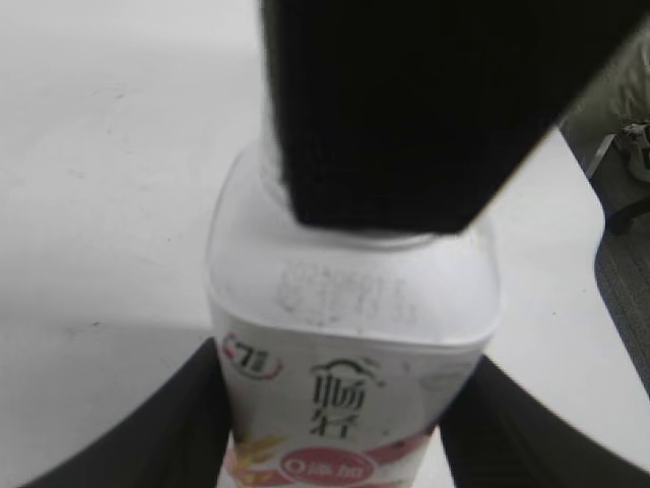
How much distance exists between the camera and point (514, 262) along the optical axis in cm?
22.0

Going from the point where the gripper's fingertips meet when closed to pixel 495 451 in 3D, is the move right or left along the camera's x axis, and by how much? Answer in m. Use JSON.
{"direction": "right", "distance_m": 0.026}

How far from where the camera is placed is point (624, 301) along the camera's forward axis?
1161 millimetres

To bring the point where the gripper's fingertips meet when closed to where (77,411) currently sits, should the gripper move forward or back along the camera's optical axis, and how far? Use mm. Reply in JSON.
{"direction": "forward", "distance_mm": 39}

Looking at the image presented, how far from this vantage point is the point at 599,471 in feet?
0.225

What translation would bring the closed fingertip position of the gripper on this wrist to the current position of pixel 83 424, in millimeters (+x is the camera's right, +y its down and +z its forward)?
(-77, 26, 36)

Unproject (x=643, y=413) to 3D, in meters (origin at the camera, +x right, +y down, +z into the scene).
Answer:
(0.111, 0.065, 0.175)

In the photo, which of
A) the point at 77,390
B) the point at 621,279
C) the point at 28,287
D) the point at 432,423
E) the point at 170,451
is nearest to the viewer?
the point at 170,451

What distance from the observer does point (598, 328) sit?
0.199 meters

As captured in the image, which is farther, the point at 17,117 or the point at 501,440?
the point at 17,117

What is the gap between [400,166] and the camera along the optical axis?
7.0cm

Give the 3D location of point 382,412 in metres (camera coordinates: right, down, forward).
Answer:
(0.010, 0.034, 0.091)

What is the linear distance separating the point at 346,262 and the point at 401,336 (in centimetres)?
1.5

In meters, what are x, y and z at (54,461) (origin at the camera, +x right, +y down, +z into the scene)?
(-0.080, 0.069, 0.148)

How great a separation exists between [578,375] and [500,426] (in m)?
0.121

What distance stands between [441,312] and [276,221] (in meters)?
0.031

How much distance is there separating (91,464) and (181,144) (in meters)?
0.203

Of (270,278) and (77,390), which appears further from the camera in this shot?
(77,390)

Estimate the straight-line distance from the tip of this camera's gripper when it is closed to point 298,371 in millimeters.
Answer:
37

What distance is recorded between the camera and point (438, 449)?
0.161m

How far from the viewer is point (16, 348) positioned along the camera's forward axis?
0.563 ft

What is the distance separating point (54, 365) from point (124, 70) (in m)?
0.195

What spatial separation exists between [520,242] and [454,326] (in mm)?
161

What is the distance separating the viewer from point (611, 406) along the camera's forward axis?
0.176 metres

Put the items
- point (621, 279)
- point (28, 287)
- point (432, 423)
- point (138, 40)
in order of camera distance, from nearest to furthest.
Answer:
point (432, 423) → point (28, 287) → point (138, 40) → point (621, 279)

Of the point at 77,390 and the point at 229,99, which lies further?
the point at 229,99

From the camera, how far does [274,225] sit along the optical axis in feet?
0.269
